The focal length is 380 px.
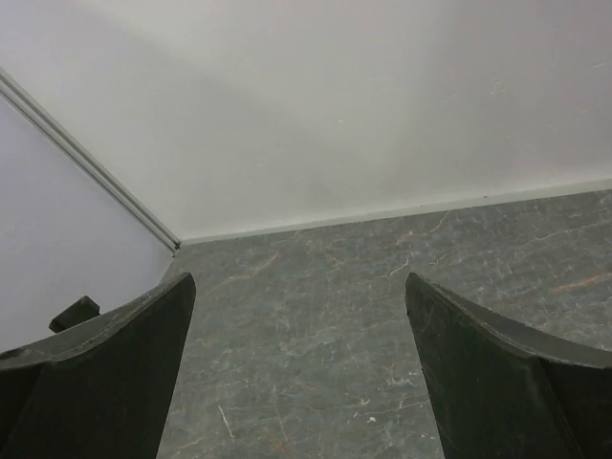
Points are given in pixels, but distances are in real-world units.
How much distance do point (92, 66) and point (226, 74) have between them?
0.878 ft

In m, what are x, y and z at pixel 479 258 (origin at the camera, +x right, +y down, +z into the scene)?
(0.257, 0.042, 0.545)

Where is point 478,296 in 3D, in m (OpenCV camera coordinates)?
(0.237, 0.091, 0.507)

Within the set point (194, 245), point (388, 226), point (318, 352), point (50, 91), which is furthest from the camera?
point (194, 245)

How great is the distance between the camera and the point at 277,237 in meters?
0.812

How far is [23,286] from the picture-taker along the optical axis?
74.3 cm

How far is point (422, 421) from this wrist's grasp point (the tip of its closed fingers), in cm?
38.0

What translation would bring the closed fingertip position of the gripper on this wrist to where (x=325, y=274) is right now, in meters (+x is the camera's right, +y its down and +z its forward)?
(0.040, 0.059, 0.520)

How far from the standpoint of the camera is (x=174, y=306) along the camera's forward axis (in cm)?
12.7

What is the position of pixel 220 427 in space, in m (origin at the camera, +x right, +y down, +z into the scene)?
(-0.127, 0.299, 0.561)

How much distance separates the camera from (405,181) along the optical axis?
65.9cm

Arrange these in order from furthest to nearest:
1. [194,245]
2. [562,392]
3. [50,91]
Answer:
[194,245]
[50,91]
[562,392]

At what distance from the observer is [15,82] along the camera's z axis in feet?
2.460

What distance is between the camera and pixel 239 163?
748mm

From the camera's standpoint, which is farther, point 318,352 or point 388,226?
point 388,226

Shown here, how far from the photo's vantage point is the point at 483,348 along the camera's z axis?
0.086m

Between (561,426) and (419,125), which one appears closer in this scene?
(561,426)

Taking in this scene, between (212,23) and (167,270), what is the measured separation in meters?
0.609

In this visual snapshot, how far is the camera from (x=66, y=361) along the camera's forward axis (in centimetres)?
7.0

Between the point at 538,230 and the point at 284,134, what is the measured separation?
0.427m

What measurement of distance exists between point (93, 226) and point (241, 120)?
0.474m

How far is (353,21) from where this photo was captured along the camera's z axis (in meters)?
0.488

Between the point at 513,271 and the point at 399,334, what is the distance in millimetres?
178

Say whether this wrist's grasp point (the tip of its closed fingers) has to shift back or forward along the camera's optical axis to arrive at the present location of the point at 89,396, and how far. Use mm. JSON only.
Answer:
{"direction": "back", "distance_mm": 72}

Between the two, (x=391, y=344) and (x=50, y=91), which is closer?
(x=391, y=344)

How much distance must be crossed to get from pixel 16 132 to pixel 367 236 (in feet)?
2.433

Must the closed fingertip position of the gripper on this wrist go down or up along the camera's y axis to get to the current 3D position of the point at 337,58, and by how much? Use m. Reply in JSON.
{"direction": "up", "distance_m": 0.266}
